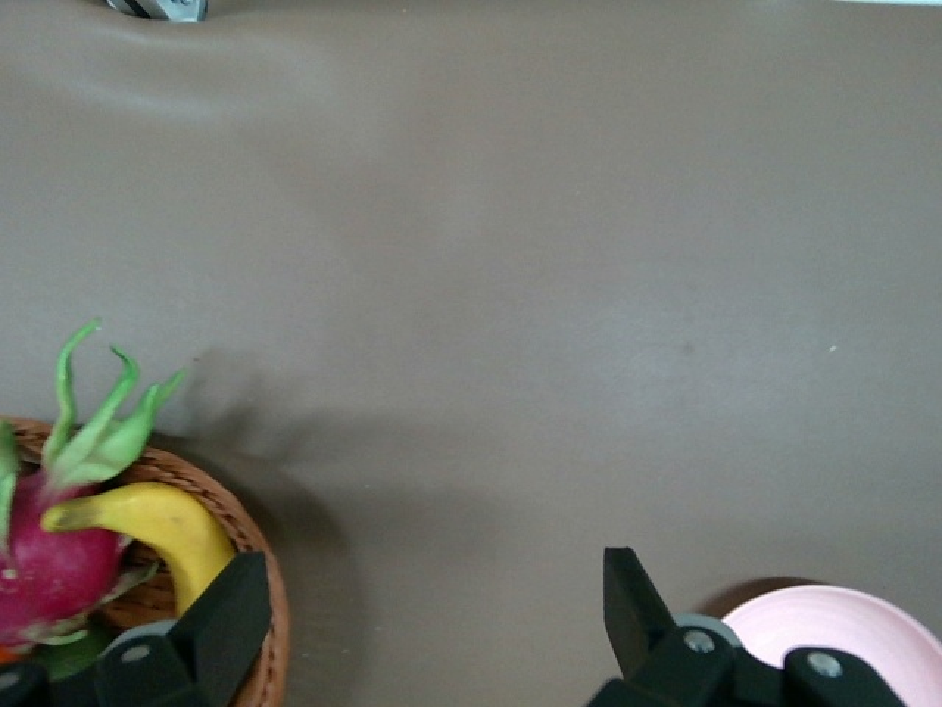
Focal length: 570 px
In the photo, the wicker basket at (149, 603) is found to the left of the gripper.
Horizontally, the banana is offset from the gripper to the left.
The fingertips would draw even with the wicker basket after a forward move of 24.4 cm.
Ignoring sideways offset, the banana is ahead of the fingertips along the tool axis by 18.1 cm.
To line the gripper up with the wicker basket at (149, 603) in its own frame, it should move 23.0 cm to the left and 15.4 cm down.
